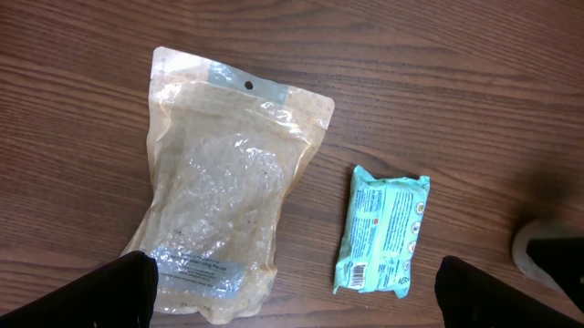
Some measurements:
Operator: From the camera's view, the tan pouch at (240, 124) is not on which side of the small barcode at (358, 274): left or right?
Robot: Right.
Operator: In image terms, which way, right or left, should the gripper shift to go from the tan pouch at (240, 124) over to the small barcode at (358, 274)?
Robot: Right.
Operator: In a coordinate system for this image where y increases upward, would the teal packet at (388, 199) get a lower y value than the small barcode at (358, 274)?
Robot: No.
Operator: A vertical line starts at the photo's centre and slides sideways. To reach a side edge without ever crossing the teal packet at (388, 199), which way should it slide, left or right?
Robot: Left.
